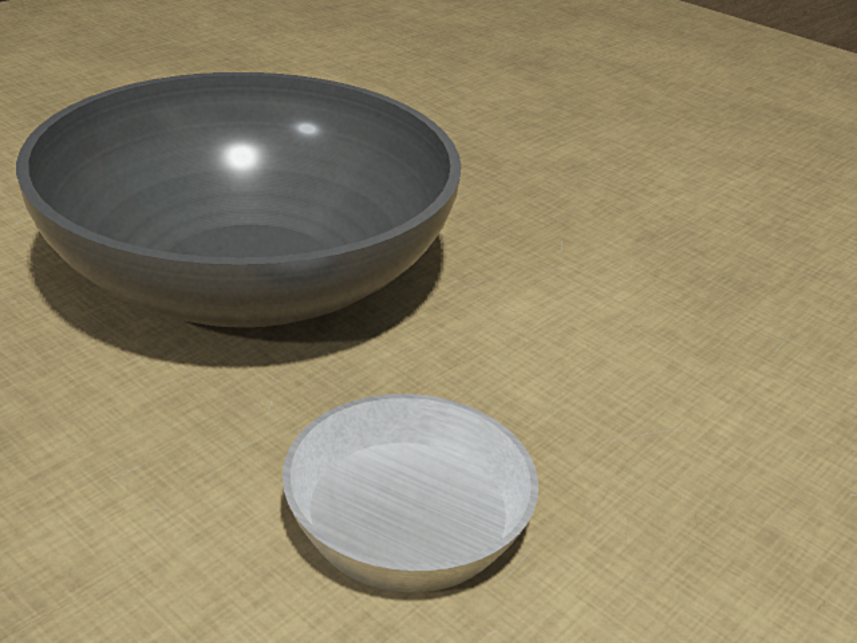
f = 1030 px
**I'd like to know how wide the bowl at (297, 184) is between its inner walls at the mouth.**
Approx. 5.7 inches.

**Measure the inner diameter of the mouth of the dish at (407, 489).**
Approx. 2.6 inches.

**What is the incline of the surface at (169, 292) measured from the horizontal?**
Approx. 69 deg.

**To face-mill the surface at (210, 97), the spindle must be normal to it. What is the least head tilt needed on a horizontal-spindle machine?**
Approx. 14 deg.

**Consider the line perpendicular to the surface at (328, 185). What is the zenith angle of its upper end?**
Approx. 40 deg.

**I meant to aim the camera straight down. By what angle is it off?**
Approx. 56 deg.

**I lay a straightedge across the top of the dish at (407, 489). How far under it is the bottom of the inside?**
Approx. 0.5 inches.

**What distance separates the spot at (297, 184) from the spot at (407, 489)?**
Approx. 6.8 inches.

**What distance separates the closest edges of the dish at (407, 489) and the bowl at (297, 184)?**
Approx. 1.4 inches.

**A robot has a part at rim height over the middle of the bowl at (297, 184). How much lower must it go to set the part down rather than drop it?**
Approx. 1.9 inches.

